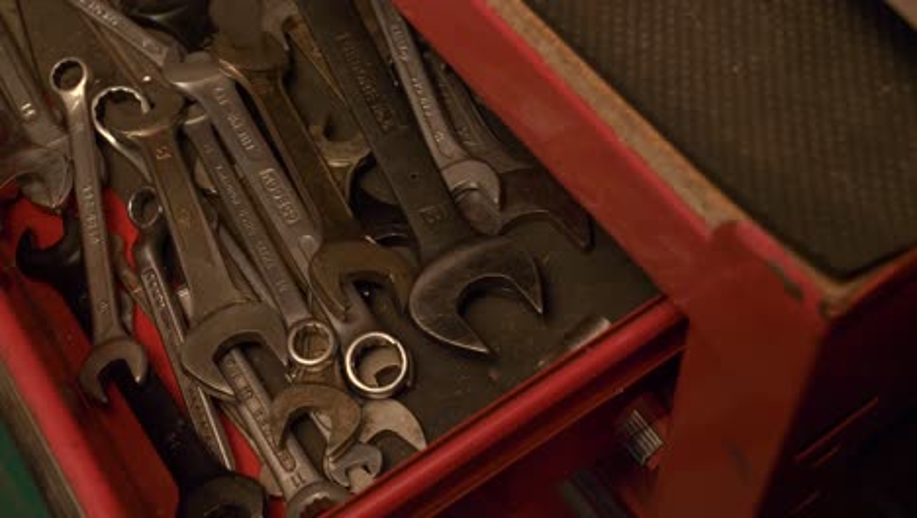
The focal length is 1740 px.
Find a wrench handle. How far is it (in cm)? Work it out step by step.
Position in the image: (187, 222)
Edge pixels: (153, 132), (218, 309)
Size in pixels = √((218 - 153)² + (309 - 132)²) = 189 px
Physical size ≈ 8.1 cm
Distance = focal length × physical size / size in pixels = 1740 × 8.1 / 189 = 74.6 cm
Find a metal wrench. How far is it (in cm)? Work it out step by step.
Position in the image: (96, 240)
Edge pixels: (69, 59), (104, 401)
Size in pixels = √((104 - 69)² + (401 - 59)²) = 344 px
Physical size ≈ 15.1 cm
Distance = focal length × physical size / size in pixels = 1740 × 15.1 / 344 = 76.4 cm
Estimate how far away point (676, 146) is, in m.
0.577
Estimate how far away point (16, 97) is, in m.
0.811
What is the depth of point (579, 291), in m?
0.714
